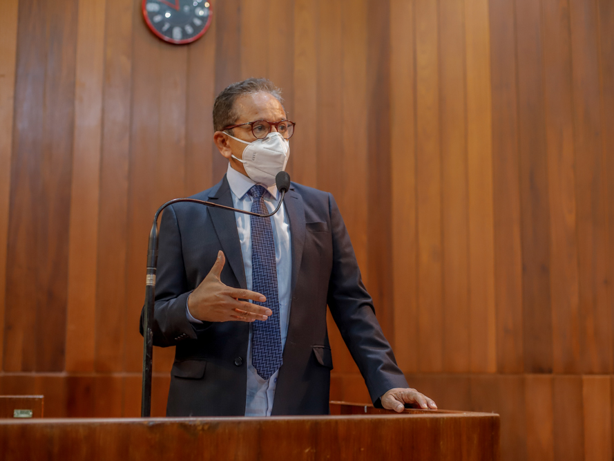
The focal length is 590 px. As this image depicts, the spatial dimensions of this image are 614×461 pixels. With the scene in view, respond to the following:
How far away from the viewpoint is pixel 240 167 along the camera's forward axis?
1.84 meters

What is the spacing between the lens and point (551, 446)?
2615 millimetres

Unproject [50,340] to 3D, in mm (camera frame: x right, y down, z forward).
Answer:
(-1110, 476, 2570)

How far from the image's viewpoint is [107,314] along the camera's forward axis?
2.62 meters

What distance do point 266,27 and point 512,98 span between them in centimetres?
124

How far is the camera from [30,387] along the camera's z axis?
2.52m

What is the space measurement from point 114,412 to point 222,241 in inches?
51.5

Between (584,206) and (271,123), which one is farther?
(584,206)

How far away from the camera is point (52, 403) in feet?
8.26

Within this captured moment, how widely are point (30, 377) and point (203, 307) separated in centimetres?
161

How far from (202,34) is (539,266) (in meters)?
1.92

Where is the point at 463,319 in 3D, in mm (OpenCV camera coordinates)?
(728, 415, 2732)

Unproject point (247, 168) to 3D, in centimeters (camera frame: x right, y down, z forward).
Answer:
(-18, -19, 178)

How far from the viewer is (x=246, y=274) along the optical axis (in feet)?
5.46

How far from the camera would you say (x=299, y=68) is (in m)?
2.86

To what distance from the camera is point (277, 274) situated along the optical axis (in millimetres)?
1696

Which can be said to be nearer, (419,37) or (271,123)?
(271,123)

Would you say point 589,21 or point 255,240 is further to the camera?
point 589,21

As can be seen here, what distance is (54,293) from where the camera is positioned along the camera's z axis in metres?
2.60

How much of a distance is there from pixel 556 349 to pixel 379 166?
118cm

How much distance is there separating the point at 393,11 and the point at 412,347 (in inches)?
64.4
